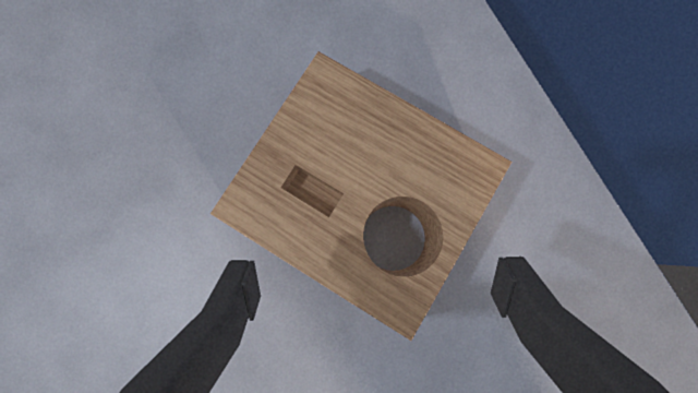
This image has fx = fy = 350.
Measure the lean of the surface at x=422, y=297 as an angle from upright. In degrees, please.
~90°

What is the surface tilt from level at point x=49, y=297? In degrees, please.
~0°

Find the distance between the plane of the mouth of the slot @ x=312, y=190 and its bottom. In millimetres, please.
~17 millimeters

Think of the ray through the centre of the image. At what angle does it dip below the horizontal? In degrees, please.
~82°

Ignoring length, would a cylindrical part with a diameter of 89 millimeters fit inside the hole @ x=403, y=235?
no

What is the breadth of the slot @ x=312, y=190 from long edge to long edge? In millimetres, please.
~18 millimeters

